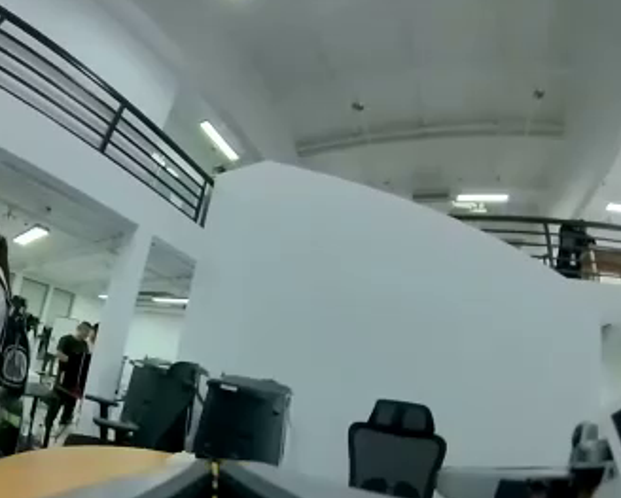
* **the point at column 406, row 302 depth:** 2.4 meters
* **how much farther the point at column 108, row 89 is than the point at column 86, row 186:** 0.4 meters
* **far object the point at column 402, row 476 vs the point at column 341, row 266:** the point at column 341, row 266
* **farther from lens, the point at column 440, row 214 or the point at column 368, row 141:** the point at column 368, row 141
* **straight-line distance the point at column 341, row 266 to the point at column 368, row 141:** 4.3 meters
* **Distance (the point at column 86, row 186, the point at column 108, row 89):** 1.2 meters
